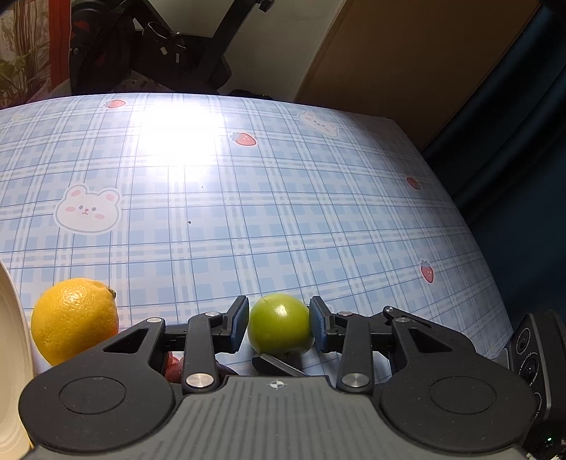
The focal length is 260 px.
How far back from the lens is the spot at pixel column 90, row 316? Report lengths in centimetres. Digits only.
11.0
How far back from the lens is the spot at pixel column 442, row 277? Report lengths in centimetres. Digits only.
29.1
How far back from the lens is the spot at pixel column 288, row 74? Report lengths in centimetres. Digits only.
99.0
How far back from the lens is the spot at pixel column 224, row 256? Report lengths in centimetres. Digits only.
21.0
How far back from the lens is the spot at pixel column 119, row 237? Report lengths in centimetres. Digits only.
18.4
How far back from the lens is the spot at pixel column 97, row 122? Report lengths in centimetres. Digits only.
23.0
